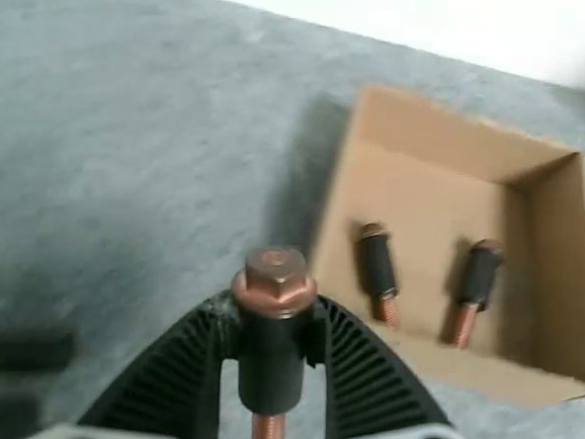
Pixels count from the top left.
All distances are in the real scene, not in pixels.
Question: How far does point (387, 21) sit from point (296, 438)?
Answer: 0.326 m.

Question: What's the depth of point (7, 94) in this frame?
Answer: 0.294 m.

Question: Depth comparison between point (499, 228) and point (387, 21): which is farther?
Answer: Point (387, 21).

Question: How much more distant from the viewpoint is point (194, 3) than point (67, 323)?
Answer: 0.142 m.

Question: Where along the depth axis is point (296, 438), counting from the camera?
Answer: 0.220 m.

Question: how far is point (67, 323) from point (0, 418) in real life
Answer: 0.049 m.

